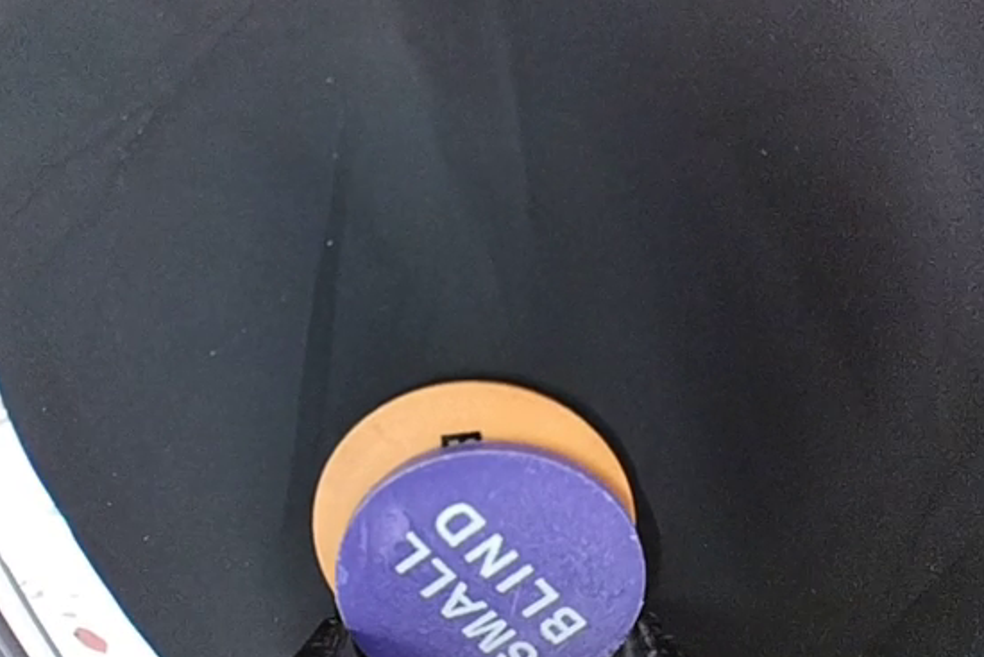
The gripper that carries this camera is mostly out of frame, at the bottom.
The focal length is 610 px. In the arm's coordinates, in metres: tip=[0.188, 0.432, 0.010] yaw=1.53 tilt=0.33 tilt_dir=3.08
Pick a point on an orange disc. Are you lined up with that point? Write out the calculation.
Orange disc: pixel (455, 412)
Where the gripper would land: (489, 645)
Offset right in the image ≈ -0.004 m
Offset up in the image ≈ 0.042 m
Image right, in the arm's axes = (cos(yaw), sin(yaw)) = (cos(1.53), sin(1.53)) = (0.041, 0.999)
Image up, in the arm's axes = (-sin(yaw), cos(yaw)) = (-0.999, 0.041)
Move = offset right × image right + offset up × image up = -0.004 × (0.041, 0.999) + 0.042 × (-0.999, 0.041) = (-0.042, -0.002) m
Target = tip + move = (0.188, 0.432) + (-0.042, -0.002) = (0.146, 0.430) m
Distance to move = √((-0.042)² + (-0.002)²) = 0.042 m
Lined up (within 0.02 m)? 0.042 ≥ 0.02, so no
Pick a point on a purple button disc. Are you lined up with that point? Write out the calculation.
Purple button disc: pixel (491, 564)
Where the gripper would land: (489, 645)
Offset right in the image ≈ 0.000 m
Offset up in the image ≈ 0.023 m
Image right, in the arm's axes = (cos(yaw), sin(yaw)) = (cos(1.53), sin(1.53)) = (0.041, 0.999)
Image up, in the arm's axes = (-sin(yaw), cos(yaw)) = (-0.999, 0.041)
Move = offset right × image right + offset up × image up = 0.000 × (0.041, 0.999) + 0.023 × (-0.999, 0.041) = (-0.023, 0.001) m
Target = tip + move = (0.188, 0.432) + (-0.023, 0.001) = (0.165, 0.433) m
Distance to move = √((-0.023)² + 0.001²) = 0.023 m
Lined up (within 0.02 m)? 0.023 ≥ 0.02, so no
